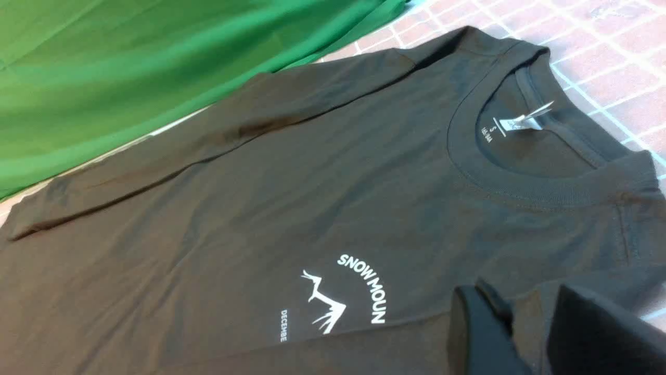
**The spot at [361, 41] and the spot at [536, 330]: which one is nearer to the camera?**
That's the spot at [536, 330].

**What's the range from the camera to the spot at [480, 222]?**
About 12.4 in from the camera.

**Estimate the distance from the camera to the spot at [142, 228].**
Its depth is about 19.3 in.

